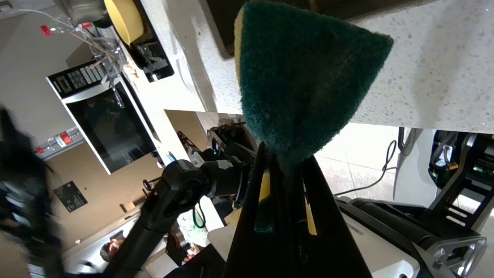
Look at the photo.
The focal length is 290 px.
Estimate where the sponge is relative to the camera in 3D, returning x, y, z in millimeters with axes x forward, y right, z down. (93, 18, -32)
